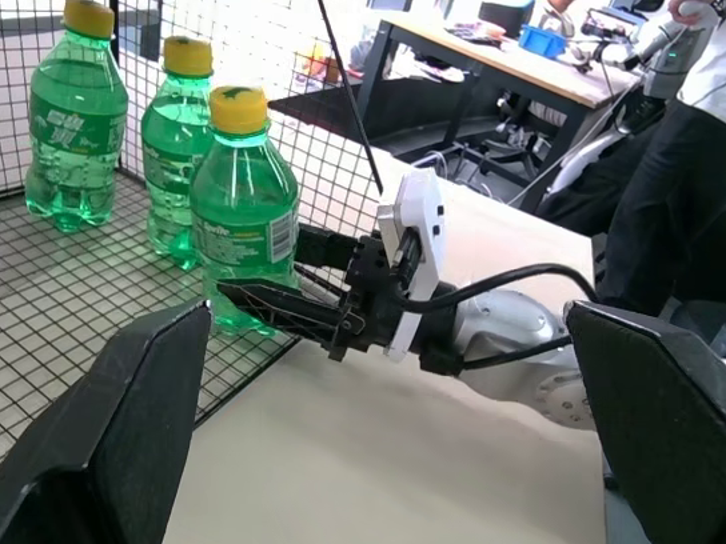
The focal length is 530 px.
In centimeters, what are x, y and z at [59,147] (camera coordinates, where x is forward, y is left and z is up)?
(35.1, 20.5, 8.4)

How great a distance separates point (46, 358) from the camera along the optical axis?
0.30m

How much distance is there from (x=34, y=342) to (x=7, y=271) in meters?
0.07

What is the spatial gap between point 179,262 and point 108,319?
0.07m

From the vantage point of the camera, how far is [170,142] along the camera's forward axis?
1.085ft

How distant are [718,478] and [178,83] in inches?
13.16

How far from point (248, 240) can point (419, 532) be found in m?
0.19

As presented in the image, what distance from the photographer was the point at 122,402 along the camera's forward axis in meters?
0.06

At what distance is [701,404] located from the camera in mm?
66

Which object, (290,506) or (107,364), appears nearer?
(107,364)

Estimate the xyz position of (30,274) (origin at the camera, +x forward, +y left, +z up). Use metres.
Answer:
(0.348, 0.225, -0.001)

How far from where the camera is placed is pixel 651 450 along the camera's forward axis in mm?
75

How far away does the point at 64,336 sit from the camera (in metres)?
0.31

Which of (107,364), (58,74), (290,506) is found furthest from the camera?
(58,74)

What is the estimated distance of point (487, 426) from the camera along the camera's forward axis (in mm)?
350

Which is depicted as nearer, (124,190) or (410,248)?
(410,248)

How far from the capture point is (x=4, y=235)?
0.37 metres

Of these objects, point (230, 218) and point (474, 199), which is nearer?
point (230, 218)

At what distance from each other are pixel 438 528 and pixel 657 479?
234 millimetres

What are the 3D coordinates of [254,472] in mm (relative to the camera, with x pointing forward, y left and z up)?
(277, 58, -107)

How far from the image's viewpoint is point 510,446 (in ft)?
1.12

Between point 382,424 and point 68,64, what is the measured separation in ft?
1.01

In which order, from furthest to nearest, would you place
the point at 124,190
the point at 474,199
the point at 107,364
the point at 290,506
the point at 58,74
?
the point at 474,199, the point at 124,190, the point at 58,74, the point at 290,506, the point at 107,364
